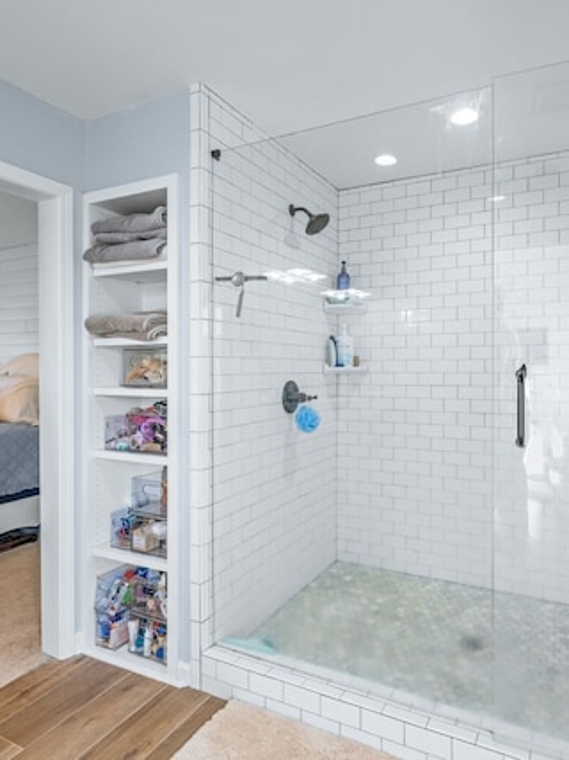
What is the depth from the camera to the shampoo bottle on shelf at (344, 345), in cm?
275.2
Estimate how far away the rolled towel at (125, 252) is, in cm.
217.2
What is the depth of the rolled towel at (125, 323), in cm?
218.2
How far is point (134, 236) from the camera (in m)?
2.196
